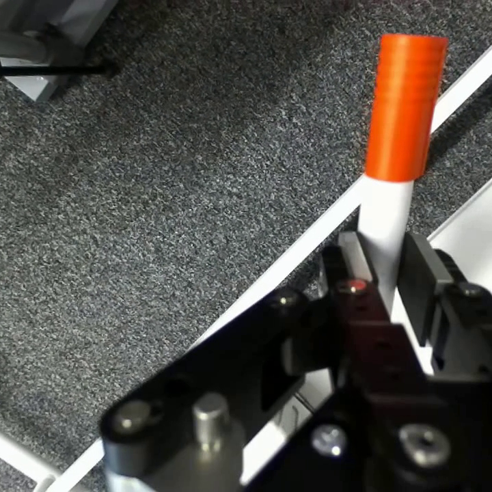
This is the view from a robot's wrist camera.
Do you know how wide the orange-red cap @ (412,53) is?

1.9 cm.

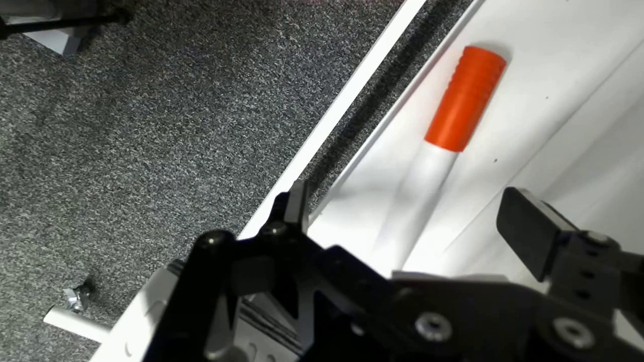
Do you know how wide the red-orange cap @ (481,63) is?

1.8 cm.

